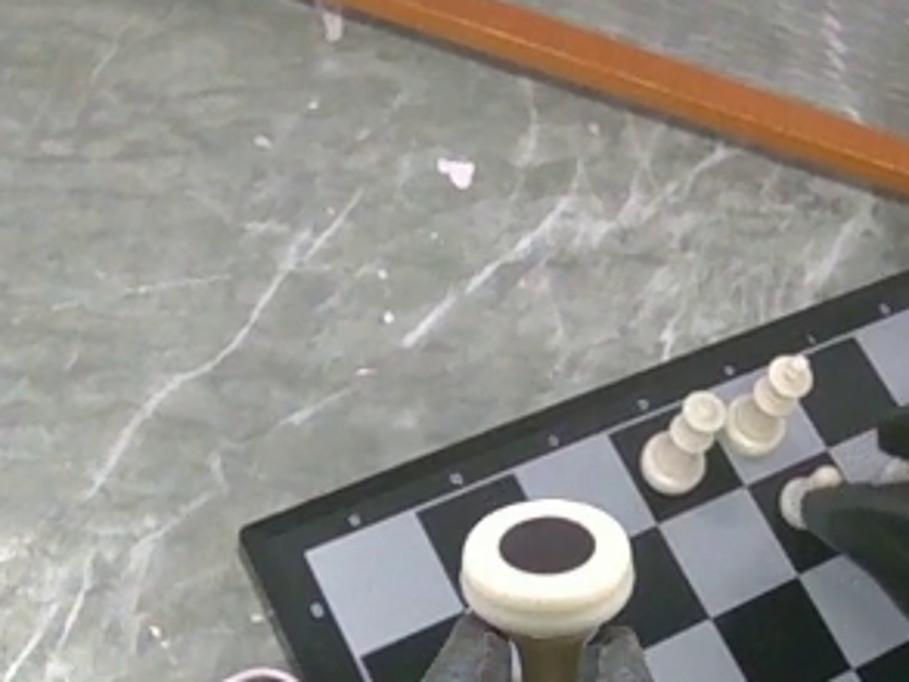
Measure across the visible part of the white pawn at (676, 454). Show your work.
Real size ≈ 3.2 cm
Edges: (658, 492), (706, 395)
Apparent size = sqrt((706 - 658)^2 + (492 - 395)^2) = 108 px
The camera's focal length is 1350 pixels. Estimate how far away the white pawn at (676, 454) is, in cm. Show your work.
Distance = focal length * real size / apparent size = 1350 * 3.2 / 108 = 40.0 cm
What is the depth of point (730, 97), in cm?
45.7
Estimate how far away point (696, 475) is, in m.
0.396
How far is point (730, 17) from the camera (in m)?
0.503
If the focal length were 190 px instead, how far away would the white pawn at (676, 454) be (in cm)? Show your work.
Distance = focal length * real size / apparent size = 190 * 3.2 / 108 = 5.6 cm
